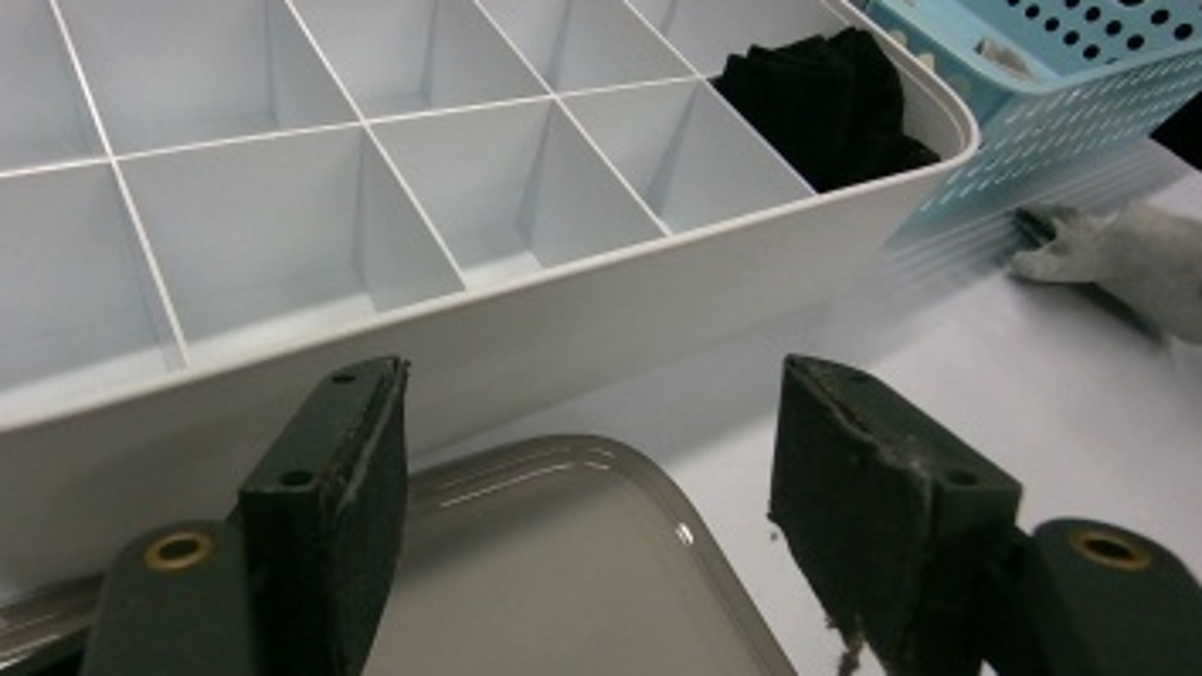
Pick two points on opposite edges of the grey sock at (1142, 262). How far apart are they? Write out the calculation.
True size ≈ 4.2 cm
Endpoints: (1127, 307), (1161, 207)
Apparent size = √((1161 − 1127)² + (307 − 207)²) = 106 px
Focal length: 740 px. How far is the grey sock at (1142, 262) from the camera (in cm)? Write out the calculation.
Distance from the camera = focal length × true size ÷ apparent size = 740 × 4.2 ÷ 106 = 29.3 cm
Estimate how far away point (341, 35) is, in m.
0.26
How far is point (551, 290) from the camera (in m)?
0.15
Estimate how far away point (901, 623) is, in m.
0.07
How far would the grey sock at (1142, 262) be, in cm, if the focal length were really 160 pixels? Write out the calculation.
Distance from the camera = focal length × true size ÷ apparent size = 160 × 4.2 ÷ 106 = 6.3 cm
